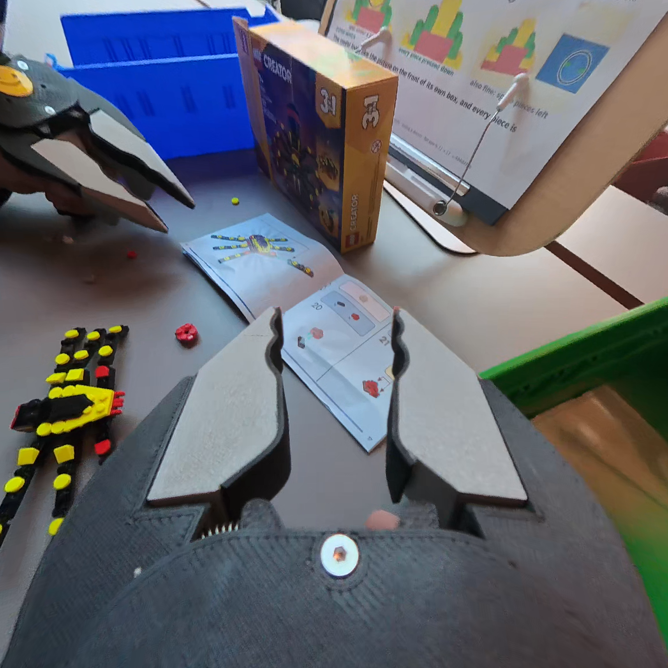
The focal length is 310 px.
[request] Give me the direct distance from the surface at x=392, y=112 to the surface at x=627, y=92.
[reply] around 14.0 cm
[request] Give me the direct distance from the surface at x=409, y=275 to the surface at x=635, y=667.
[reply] around 28.6 cm
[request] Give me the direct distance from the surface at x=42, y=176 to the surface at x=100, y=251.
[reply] around 8.2 cm
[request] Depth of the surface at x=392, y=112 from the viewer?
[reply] around 23.7 cm
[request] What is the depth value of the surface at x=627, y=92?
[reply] around 18.0 cm
